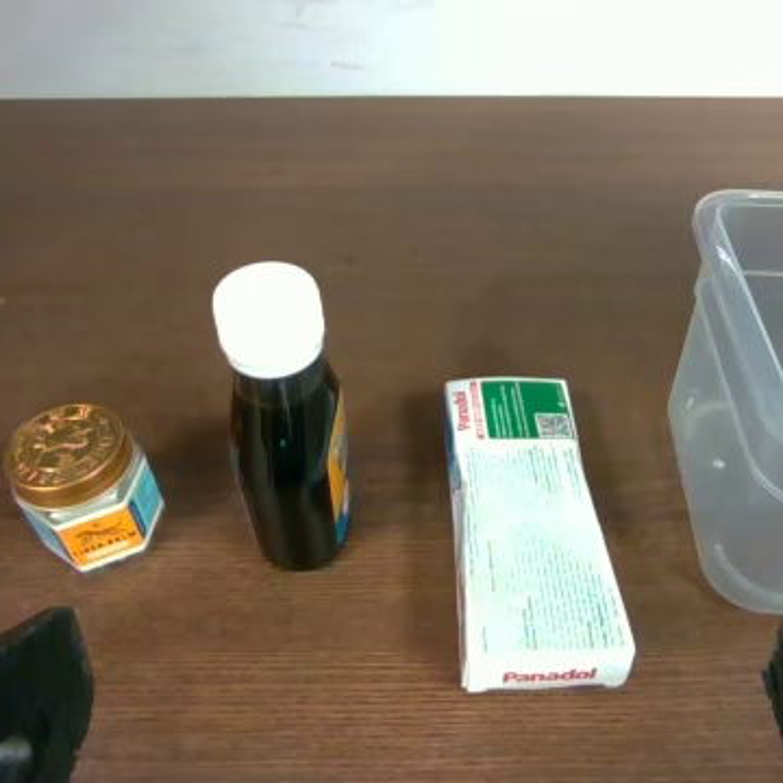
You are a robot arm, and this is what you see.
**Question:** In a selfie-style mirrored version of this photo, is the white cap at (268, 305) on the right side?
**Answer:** Yes.

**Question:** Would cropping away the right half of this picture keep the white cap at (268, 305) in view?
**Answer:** Yes.

